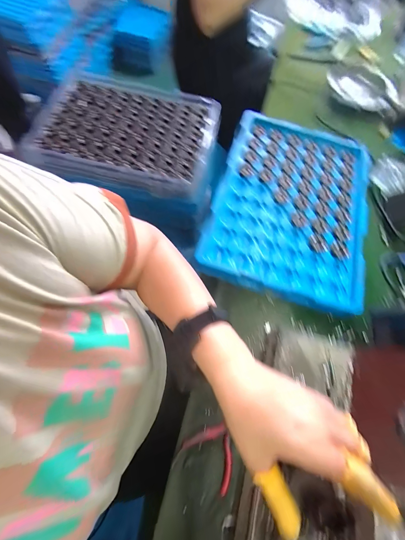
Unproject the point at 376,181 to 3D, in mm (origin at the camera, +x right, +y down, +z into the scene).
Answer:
(362, -184, 474)

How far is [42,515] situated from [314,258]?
444 millimetres

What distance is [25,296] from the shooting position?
0.156 m

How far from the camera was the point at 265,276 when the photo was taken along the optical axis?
1.241ft

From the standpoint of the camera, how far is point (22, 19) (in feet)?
4.002

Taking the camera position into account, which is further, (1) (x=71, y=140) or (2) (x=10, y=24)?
(2) (x=10, y=24)

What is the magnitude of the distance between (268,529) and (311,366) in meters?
0.165

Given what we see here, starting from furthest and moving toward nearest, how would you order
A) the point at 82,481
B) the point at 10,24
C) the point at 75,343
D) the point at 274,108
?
1. the point at 10,24
2. the point at 274,108
3. the point at 82,481
4. the point at 75,343

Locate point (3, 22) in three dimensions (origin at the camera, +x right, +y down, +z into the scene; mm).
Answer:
(-1045, -1297, 1196)

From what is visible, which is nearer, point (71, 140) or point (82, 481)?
point (82, 481)

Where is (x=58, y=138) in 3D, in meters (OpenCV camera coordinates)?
(-0.315, -0.289, 0.500)

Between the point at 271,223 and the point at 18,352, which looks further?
the point at 271,223

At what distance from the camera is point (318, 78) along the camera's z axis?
60.0cm

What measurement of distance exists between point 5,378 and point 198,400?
22.9 centimetres

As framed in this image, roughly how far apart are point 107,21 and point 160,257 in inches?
93.29

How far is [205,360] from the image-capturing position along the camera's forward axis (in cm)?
22.9

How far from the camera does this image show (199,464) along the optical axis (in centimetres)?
27.9

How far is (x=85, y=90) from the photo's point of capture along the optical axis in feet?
1.814

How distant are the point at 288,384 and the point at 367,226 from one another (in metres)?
0.360

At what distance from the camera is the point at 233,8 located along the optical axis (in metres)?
0.711

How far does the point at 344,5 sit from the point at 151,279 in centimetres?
108.4

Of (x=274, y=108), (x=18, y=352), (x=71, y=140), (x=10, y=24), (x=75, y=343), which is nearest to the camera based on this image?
(x=18, y=352)

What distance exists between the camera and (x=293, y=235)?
1.333 ft
